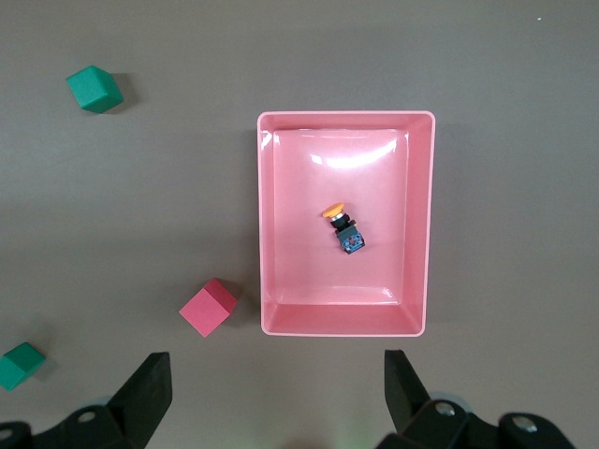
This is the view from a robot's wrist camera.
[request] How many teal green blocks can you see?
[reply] Two teal green blocks.
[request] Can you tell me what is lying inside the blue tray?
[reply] The tray is actually pink, not blue, and a small toy figure is lying inside it.
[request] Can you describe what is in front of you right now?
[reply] I see a shiny rectangular tray on a grey surface with a small toy figure lying in it. Some coloured blocks are scattered to the left of the tray, and my black gripper fingers show at the bottom of the view.
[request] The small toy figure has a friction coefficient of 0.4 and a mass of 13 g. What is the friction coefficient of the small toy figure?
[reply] The small toy figure's friction coefficient is 0.4.
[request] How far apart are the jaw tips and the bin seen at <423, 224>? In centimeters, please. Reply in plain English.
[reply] The gap between the jaw tips and the bin seen at <423, 224> is about 40.6 cm.
